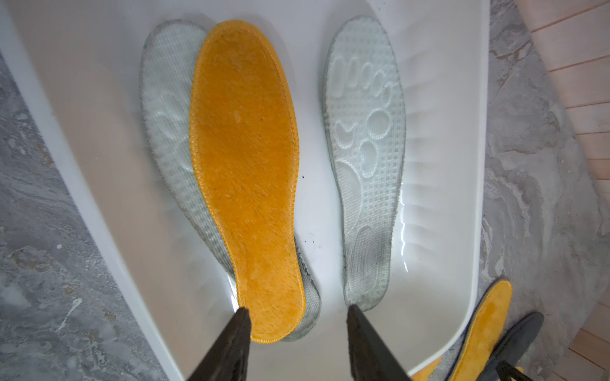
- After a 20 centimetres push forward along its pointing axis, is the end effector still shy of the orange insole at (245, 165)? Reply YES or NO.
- NO
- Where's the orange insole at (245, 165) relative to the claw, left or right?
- Left
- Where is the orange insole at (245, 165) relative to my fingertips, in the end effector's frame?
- Left by 3.9 centimetres, then up by 3.7 centimetres, then forward by 8.2 centimetres
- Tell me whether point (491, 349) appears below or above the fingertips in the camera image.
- Below
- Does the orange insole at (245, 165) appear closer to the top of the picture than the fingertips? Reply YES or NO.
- YES
